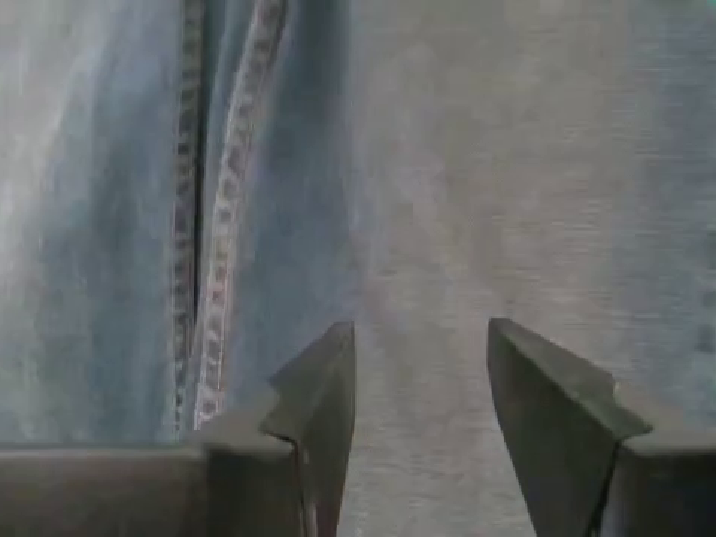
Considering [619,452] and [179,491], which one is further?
[619,452]

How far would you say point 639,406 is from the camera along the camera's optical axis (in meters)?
0.065

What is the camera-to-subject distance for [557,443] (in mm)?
72

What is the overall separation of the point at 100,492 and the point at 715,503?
0.053 metres

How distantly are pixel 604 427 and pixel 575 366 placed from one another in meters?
0.019

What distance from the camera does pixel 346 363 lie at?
0.087 meters

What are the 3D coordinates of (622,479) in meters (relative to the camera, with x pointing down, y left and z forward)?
(0.026, -0.032, 0.057)

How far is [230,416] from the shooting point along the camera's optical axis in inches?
2.55

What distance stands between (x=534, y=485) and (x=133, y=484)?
69 millimetres

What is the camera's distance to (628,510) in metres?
0.056

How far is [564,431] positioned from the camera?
0.230 feet

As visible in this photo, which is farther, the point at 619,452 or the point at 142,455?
the point at 619,452

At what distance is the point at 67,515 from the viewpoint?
0.118ft

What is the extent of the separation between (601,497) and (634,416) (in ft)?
0.037

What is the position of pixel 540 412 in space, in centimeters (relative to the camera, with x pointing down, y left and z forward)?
(2.3, -3.0, 7.7)

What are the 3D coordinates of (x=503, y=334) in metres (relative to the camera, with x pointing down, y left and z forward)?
(0.013, -0.028, 0.093)

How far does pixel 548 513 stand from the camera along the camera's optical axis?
76 millimetres

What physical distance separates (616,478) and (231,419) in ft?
0.161

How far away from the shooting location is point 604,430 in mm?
60
